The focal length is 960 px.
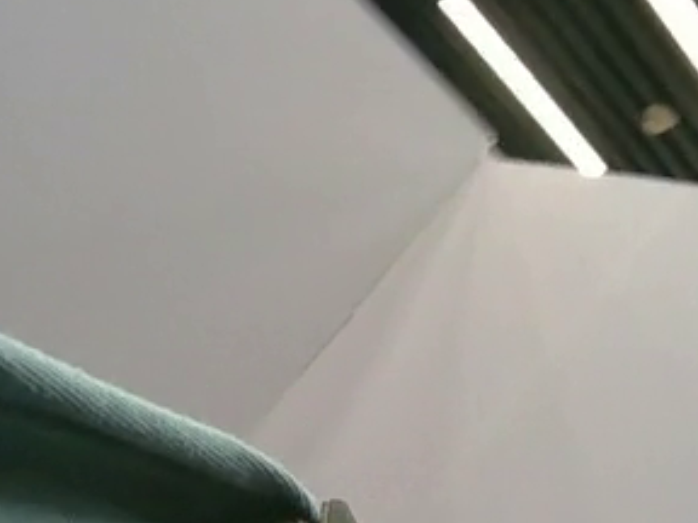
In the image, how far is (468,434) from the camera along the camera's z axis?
58.9 centimetres

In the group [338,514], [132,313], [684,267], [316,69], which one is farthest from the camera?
[316,69]

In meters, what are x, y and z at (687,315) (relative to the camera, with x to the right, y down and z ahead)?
(0.190, 0.031, 0.541)

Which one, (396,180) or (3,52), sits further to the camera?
(396,180)

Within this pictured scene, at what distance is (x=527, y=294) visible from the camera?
0.67 m

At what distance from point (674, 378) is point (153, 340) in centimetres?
40.7

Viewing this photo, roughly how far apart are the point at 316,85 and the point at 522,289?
0.25 m

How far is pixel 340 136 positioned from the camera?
806 mm

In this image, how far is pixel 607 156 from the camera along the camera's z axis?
3.58m

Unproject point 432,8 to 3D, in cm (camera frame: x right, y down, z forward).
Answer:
(29.4, -88.6, 354.1)

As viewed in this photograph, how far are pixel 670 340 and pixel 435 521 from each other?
6.61 inches

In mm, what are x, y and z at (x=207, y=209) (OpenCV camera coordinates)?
(-112, -40, 763)

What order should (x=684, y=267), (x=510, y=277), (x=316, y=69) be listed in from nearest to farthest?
(x=684, y=267)
(x=510, y=277)
(x=316, y=69)

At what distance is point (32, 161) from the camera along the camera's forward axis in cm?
71.0

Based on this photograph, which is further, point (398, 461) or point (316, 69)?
point (316, 69)

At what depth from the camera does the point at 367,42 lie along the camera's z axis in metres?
0.81

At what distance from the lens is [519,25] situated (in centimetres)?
359.0

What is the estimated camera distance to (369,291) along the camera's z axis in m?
0.82

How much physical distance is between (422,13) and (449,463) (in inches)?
122.29

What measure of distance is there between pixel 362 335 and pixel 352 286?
5.3 centimetres

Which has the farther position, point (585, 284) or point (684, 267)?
point (585, 284)

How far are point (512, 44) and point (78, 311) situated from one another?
308.6 centimetres

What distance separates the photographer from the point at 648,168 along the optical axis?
142.00 inches
